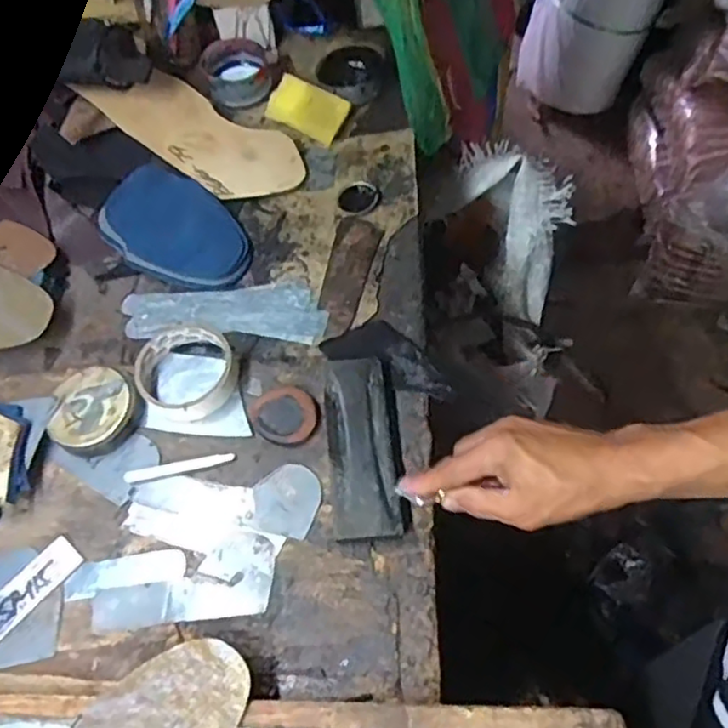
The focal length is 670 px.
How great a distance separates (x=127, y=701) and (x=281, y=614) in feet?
0.377

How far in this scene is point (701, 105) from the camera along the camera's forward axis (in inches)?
59.53

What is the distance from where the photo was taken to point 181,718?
440mm

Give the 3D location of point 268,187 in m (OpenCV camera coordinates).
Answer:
(-0.100, -0.185, 0.702)

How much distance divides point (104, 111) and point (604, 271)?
1312 mm

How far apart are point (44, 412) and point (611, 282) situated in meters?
1.431

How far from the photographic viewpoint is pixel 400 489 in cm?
50.8

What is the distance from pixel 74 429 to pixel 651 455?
44.2 cm

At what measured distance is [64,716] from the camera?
1.478 feet

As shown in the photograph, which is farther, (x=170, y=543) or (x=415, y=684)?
(x=170, y=543)

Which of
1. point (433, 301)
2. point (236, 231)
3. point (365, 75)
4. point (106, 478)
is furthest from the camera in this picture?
point (433, 301)

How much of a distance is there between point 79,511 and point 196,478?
0.099 metres

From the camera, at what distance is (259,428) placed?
0.558m

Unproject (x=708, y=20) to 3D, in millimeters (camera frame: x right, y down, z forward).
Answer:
(795, -793, 1549)

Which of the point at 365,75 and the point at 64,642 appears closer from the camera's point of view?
the point at 64,642

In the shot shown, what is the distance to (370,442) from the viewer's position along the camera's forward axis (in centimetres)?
53.1

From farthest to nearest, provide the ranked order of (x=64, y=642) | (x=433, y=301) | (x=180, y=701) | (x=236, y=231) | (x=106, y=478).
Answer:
(x=433, y=301) → (x=236, y=231) → (x=106, y=478) → (x=64, y=642) → (x=180, y=701)

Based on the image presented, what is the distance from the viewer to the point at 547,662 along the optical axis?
1.224m

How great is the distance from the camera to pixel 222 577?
50.8 centimetres

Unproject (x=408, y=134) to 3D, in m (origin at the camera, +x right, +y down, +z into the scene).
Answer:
(0.048, -0.245, 0.715)

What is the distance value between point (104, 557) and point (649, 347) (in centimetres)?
144.9

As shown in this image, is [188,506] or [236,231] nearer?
[188,506]

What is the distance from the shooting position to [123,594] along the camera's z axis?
51.2 cm
